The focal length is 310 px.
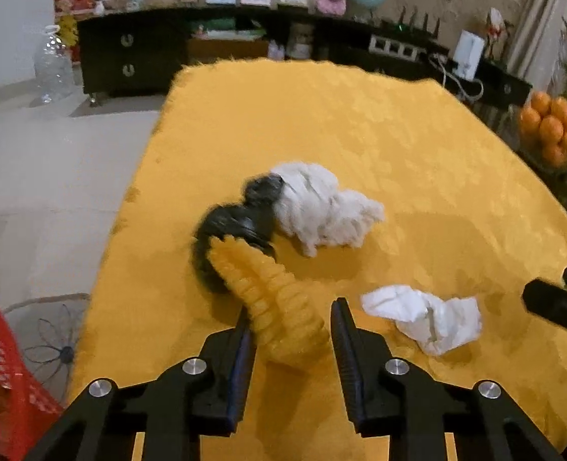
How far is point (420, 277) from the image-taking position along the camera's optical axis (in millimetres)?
211

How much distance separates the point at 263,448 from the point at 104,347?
3.98 inches

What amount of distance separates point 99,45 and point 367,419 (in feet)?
4.89

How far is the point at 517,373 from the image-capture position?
6.14 inches

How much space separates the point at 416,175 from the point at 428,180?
0.048ft

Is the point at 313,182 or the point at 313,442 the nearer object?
the point at 313,442

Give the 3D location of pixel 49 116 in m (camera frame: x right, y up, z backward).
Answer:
(-1.156, 0.564, -1.142)

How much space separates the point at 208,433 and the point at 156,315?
0.12 metres

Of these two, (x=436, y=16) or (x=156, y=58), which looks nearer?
(x=156, y=58)

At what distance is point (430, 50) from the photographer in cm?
118.1

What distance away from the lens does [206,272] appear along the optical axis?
0.561ft

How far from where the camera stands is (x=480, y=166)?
1.194ft

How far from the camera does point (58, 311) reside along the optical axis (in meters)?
0.31

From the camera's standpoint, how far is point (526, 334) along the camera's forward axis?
0.18 m

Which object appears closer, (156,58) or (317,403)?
(317,403)

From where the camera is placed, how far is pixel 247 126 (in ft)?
1.10

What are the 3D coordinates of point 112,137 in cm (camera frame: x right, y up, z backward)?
(-65.3, 35.4, -102.3)

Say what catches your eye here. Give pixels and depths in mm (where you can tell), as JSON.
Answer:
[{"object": "white tissue", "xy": [429, 316], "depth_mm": 159}, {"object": "black plastic bag", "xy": [233, 225], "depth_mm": 178}, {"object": "yellow tablecloth", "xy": [343, 126], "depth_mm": 369}, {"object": "plastic bottle", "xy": [53, 63], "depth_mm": 1154}, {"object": "yellow foam net", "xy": [276, 300]}, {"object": "crumpled white wad", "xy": [321, 212], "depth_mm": 197}]
